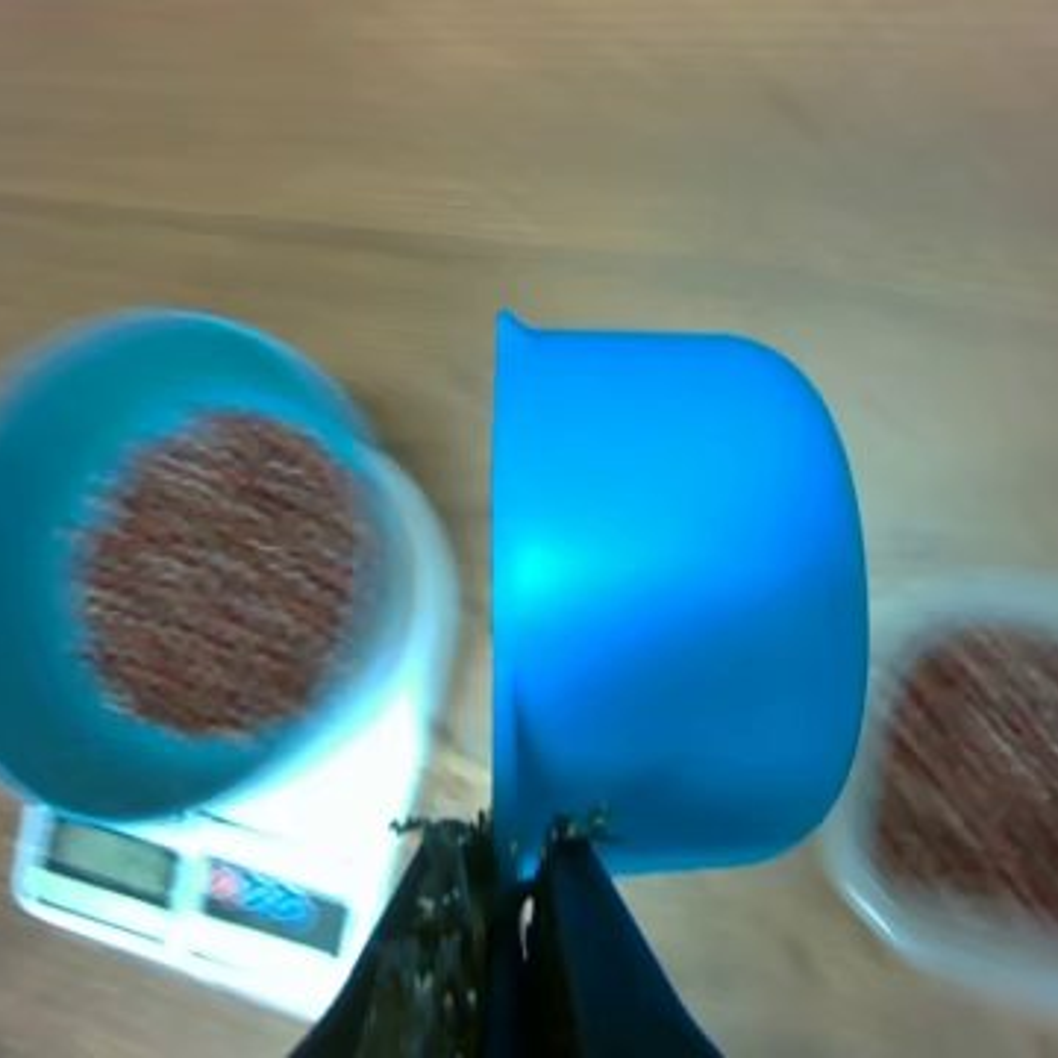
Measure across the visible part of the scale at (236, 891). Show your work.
True size ≈ 18.3 cm
Edges: (133, 951), (457, 627)
Size in the image = √((457 − 133)² + (951 − 627)²) = 458 px
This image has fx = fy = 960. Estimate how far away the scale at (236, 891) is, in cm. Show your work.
Distance = focal length × true size ÷ size in the image = 960 × 18.3 ÷ 458 = 38.4 cm
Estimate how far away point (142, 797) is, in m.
0.314
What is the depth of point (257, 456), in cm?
35.8
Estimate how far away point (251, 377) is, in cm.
34.1
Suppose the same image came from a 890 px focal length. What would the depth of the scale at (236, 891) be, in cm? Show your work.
Distance = focal length × true size ÷ size in the image = 890 × 18.3 ÷ 458 = 35.6 cm
